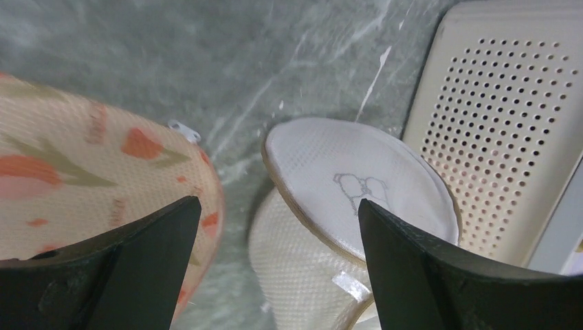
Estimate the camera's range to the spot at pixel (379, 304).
112 millimeters
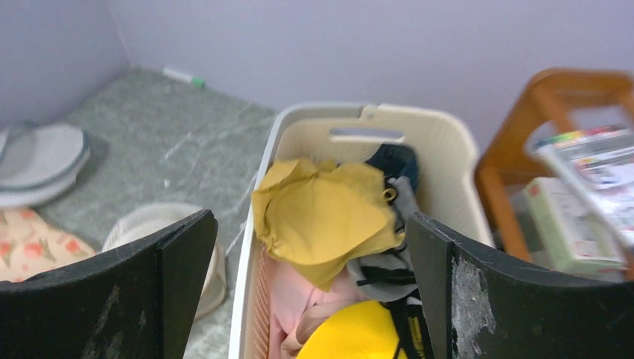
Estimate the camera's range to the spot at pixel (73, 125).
689 millimeters
